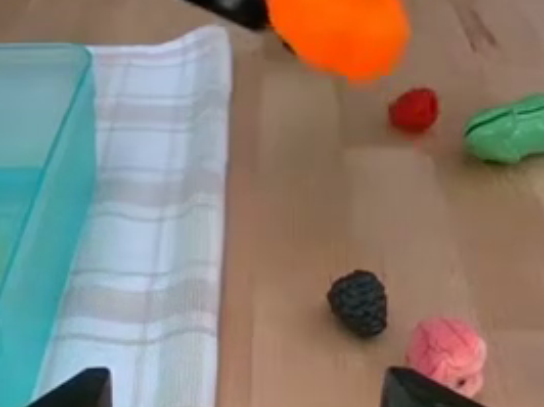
1. If you stood opposite the camera facing the lens, which side is the blackberry near (358, 299) on, left or right?
left
2. Would the right arm have the shorter reach to the blackberry near (358, 299), if arms stood at the photo's left and right edges?
yes
